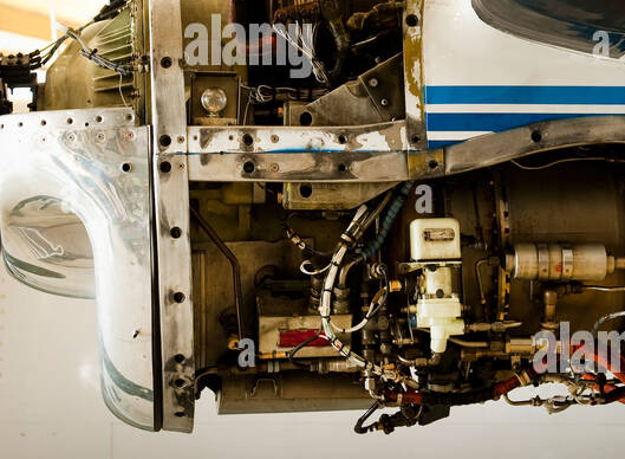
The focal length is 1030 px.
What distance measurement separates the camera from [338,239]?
3.14 meters

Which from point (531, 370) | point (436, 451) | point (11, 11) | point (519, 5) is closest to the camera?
point (519, 5)

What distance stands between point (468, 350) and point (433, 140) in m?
0.67

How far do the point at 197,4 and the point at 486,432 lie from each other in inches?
104

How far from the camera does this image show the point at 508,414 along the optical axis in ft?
16.1

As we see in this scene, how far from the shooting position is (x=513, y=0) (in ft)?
8.88

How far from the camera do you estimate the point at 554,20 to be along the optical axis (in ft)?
8.98

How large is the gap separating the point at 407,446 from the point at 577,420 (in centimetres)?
79

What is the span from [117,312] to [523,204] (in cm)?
128

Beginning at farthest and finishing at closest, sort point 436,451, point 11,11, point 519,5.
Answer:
point 11,11 → point 436,451 → point 519,5

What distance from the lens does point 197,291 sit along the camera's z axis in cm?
311

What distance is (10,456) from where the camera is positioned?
193 inches

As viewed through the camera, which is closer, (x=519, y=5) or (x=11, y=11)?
(x=519, y=5)

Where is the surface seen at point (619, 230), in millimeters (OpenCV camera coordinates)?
(943, -6, 3265)

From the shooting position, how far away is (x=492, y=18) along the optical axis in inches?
113

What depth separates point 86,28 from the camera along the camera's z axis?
333 centimetres

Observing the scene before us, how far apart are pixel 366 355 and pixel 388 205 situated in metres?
0.44

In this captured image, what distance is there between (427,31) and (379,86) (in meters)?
0.21

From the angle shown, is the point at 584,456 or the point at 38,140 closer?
the point at 38,140

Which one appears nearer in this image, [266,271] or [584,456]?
[266,271]

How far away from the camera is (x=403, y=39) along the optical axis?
3031 mm

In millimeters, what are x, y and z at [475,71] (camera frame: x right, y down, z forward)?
(462, -450, 2927)

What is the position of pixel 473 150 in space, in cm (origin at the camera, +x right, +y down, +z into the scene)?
(45, -22, 293)
